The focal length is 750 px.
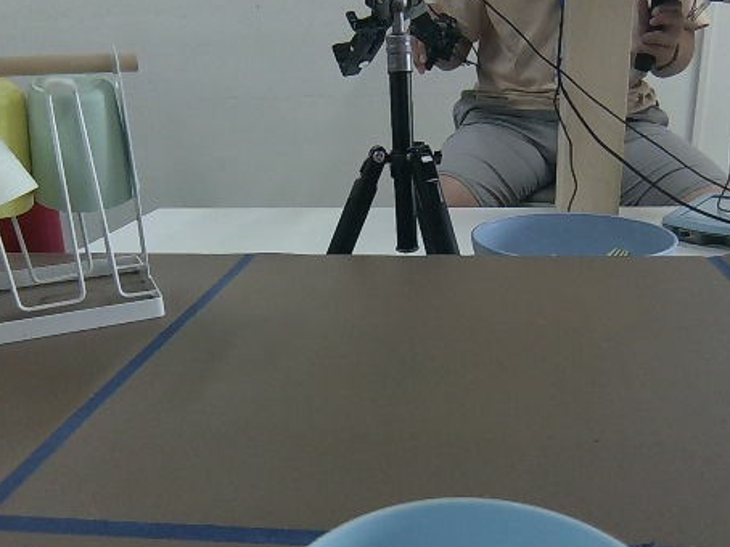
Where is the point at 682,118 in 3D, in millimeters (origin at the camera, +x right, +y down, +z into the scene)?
(1019, -498, 2396)

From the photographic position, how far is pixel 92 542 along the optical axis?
0.288 meters

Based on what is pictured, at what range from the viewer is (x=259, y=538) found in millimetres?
286

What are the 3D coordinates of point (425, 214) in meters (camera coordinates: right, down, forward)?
(0.056, -0.054, 0.695)

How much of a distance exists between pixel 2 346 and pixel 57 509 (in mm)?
212

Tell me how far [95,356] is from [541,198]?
1.234m

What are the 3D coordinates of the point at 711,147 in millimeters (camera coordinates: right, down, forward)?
(1127, -410, 2419)

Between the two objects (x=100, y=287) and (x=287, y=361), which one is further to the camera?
(x=100, y=287)

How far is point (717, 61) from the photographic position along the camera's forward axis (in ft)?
7.690

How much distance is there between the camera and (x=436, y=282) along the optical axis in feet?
1.924

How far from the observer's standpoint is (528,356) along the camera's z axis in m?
0.442

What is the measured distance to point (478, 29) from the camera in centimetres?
167.5

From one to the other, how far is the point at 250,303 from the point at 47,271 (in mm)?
181

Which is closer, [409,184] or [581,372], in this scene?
[581,372]

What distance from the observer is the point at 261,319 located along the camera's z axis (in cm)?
52.1

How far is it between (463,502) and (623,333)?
34.7 centimetres

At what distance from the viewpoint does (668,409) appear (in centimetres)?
37.1

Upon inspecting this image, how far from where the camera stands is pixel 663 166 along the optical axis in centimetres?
140.2

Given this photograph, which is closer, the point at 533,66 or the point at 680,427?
the point at 680,427

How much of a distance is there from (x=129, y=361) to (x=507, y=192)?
1113mm

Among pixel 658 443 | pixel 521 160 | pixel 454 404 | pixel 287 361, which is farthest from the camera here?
pixel 521 160

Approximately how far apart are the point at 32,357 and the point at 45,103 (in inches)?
6.61

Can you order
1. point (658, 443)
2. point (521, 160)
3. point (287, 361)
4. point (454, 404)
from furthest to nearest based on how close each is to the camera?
point (521, 160) → point (287, 361) → point (454, 404) → point (658, 443)
